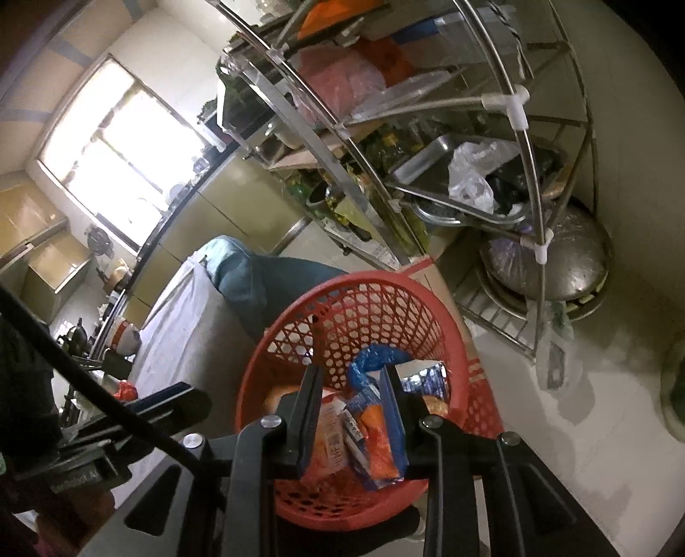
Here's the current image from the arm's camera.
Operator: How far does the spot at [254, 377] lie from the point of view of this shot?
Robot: Roughly 0.286m.
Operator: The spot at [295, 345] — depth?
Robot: Roughly 0.318m.
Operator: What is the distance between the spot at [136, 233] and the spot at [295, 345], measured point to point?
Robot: Roughly 2.387m.
